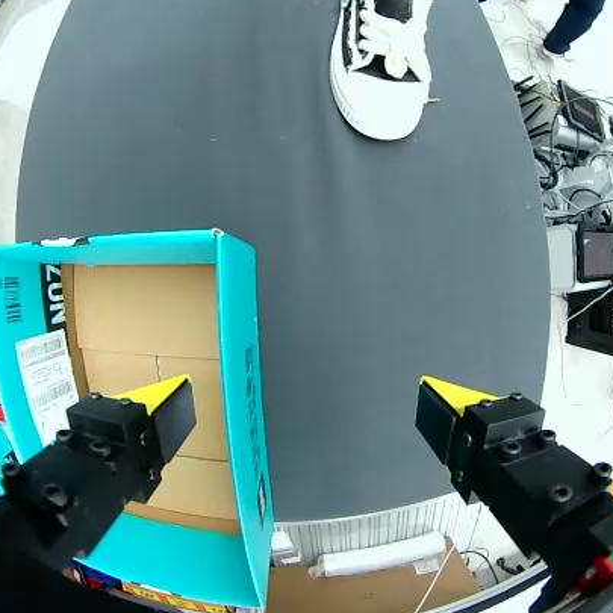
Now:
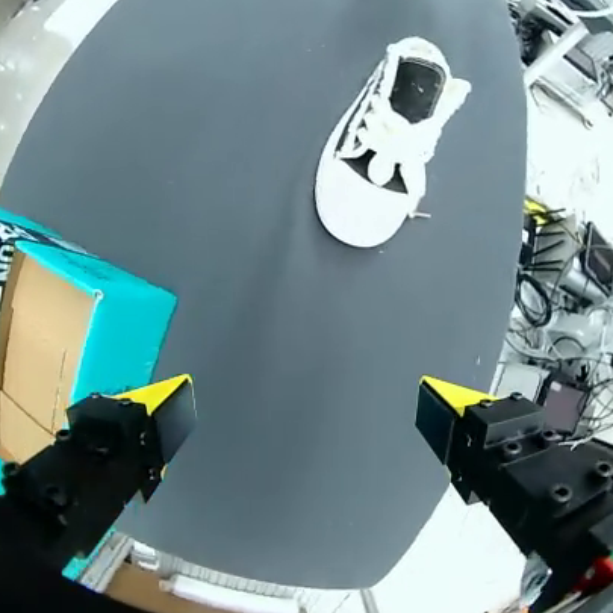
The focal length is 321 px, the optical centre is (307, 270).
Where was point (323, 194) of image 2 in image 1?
[350, 104]
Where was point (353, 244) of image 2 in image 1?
[389, 139]
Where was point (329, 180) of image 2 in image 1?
[351, 91]
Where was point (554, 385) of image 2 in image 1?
[586, 236]
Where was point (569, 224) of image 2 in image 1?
[542, 88]
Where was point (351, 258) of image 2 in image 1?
[392, 151]
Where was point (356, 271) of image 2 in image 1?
[400, 162]
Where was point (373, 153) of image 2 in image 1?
[381, 56]
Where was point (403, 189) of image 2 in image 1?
[415, 79]
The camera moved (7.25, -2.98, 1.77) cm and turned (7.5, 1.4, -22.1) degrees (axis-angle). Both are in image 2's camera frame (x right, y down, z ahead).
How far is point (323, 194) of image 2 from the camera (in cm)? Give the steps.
In image 1: (350, 104)
Lens distortion: too large to triangulate
Depth ~ 29.3 cm
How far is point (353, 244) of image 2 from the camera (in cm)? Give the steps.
In image 1: (389, 139)
Lens distortion: too large to triangulate
Depth ~ 29.9 cm
